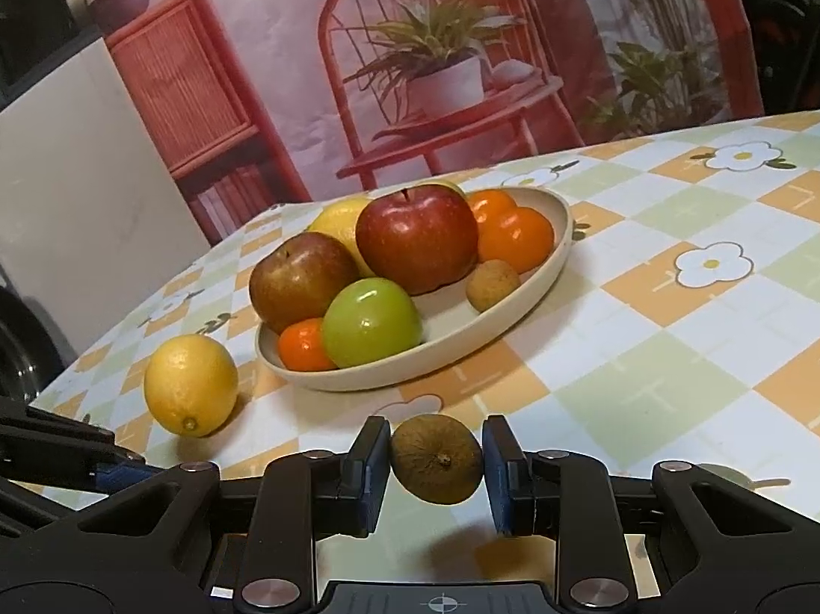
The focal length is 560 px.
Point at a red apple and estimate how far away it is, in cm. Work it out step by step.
Position in the image: (418, 237)
Endpoints: (365, 259), (474, 218)
Apparent size = √((474 - 365)² + (259 - 218)²) = 116 px
True size ≈ 6.6 cm
Distance = focal length × true size / apparent size = 560 × 6.6 / 116 = 31.9 cm
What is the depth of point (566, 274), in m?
0.296
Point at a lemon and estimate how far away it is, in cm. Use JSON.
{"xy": [190, 382], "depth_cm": 27.4}
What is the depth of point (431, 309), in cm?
31.4
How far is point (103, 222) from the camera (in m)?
1.199
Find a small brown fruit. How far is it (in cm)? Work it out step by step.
Position in the image: (492, 280)
Endpoints: (467, 297), (513, 267)
Apparent size = √((513 - 467)² + (297 - 267)²) = 55 px
True size ≈ 2.7 cm
Distance = focal length × true size / apparent size = 560 × 2.7 / 55 = 27.5 cm
